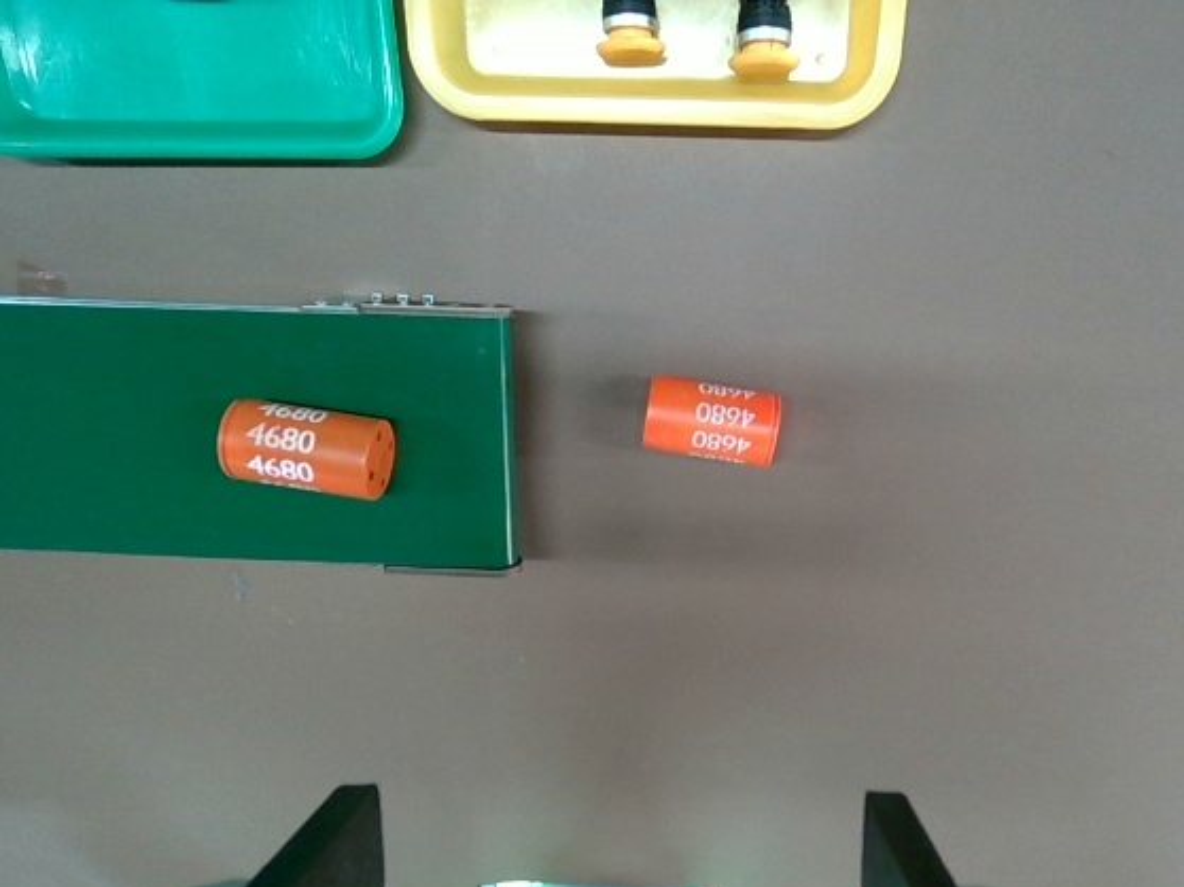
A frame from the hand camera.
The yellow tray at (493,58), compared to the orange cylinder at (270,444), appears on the right side in the image.
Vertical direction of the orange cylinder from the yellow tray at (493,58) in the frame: down
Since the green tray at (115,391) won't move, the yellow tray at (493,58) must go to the left in the image to meet it.
